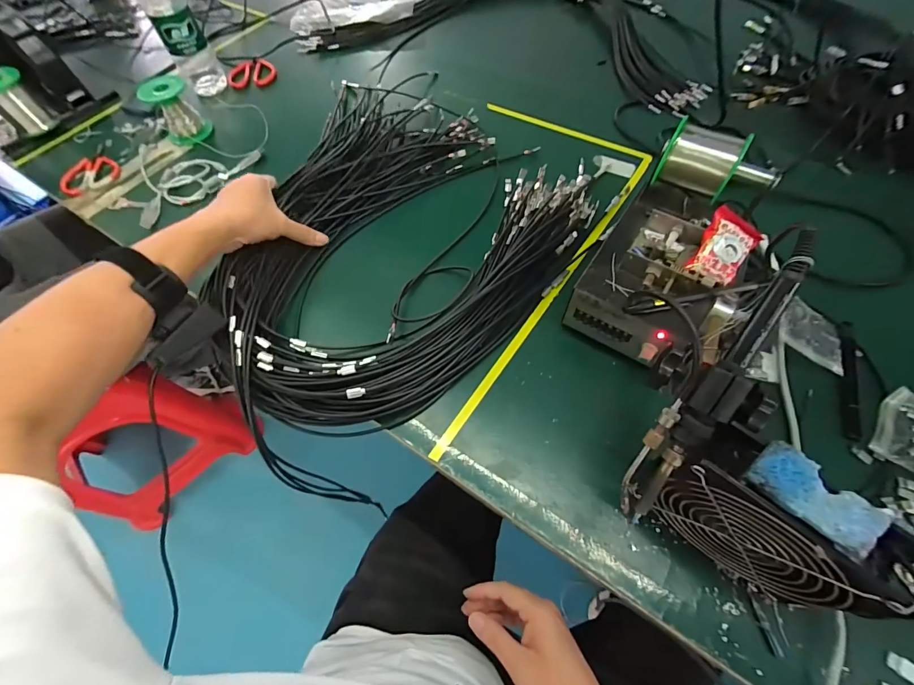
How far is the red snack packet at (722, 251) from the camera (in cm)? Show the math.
Endpoints: (739, 215), (694, 279)
Actual span ≈ 7.2 cm
Span in the image = √((739 − 694)² + (279 − 215)²) = 78 px
Focal length ≈ 390 px
Depth = focal length × actual span ÷ span in the image = 390 × 7.2 ÷ 78 = 36.0 cm
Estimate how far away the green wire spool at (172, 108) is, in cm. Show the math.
Endpoints: (154, 77), (198, 142)
Actual span ≈ 12.3 cm
Span in the image = √((198 − 154)² + (142 − 77)²) = 78 px
Depth = focal length × actual span ÷ span in the image = 390 × 12.3 ÷ 78 = 61.5 cm
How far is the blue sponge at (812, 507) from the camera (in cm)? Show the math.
Endpoints: (754, 460), (877, 542)
Actual span ≈ 8.3 cm
Span in the image = √((877 − 754)² + (542 − 460)²) = 148 px
Depth = focal length × actual span ÷ span in the image = 390 × 8.3 ÷ 148 = 21.9 cm
